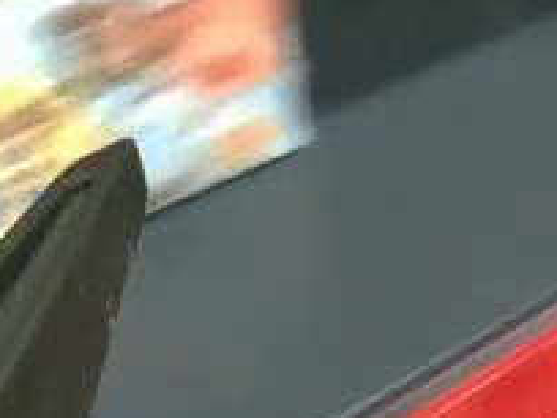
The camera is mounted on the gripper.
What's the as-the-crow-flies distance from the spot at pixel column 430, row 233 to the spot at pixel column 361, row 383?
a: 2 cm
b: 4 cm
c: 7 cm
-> c
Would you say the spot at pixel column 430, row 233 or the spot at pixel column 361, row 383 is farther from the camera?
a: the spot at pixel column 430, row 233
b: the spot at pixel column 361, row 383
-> a
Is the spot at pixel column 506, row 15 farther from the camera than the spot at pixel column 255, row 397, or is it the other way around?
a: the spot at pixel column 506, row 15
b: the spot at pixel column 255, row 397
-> a
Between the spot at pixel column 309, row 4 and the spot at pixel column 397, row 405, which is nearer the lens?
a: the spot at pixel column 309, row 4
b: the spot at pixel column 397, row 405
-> b
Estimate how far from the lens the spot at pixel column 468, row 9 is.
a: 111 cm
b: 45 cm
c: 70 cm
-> b
